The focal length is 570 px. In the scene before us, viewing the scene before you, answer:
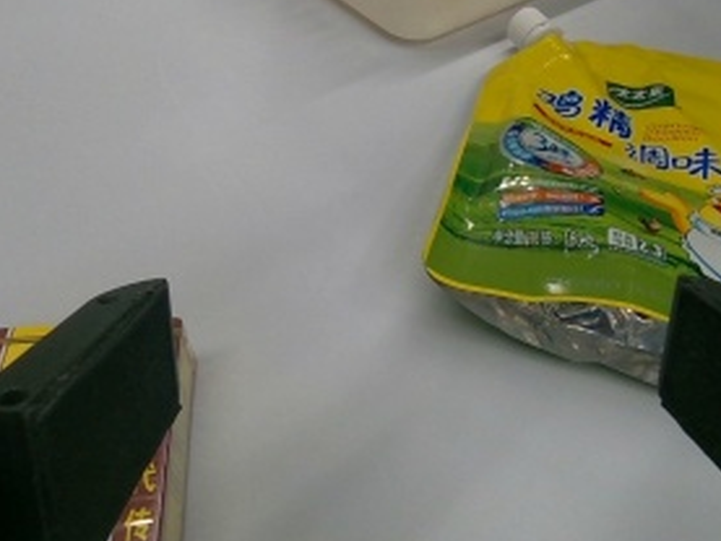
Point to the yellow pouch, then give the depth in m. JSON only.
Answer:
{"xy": [641, 204], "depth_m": 0.198}

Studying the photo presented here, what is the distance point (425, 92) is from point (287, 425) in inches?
7.12

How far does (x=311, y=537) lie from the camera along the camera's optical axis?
0.496 feet

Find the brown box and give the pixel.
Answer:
(121, 531)

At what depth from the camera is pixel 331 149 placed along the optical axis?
9.80 inches

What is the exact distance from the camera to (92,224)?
0.708 feet

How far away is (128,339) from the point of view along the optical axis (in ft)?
0.256

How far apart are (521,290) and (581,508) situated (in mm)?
64

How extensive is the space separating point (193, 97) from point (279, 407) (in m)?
0.164

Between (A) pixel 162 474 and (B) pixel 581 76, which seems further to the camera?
(B) pixel 581 76

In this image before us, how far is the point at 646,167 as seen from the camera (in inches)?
9.17

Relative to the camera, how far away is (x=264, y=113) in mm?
262

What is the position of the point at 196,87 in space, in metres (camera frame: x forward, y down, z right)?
(0.273, -0.089, -0.079)

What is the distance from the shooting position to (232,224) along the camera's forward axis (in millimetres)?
219

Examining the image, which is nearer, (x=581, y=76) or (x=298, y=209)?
(x=298, y=209)

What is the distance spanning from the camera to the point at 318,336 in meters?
0.190

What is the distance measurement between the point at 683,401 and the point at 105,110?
10.10 inches

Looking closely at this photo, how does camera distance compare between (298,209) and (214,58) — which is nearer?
(298,209)

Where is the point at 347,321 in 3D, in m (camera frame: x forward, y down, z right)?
(0.194, 0.017, -0.004)
